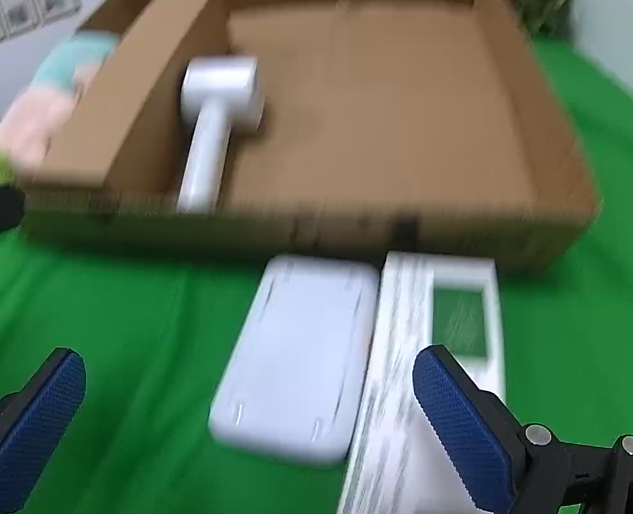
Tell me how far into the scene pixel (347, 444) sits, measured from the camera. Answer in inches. 6.6 inches
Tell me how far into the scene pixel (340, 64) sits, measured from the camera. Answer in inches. 14.4 inches
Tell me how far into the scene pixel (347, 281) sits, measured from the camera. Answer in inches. 9.2 inches
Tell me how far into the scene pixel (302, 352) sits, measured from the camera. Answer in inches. 8.0 inches
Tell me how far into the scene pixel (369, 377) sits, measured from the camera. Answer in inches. 7.2 inches
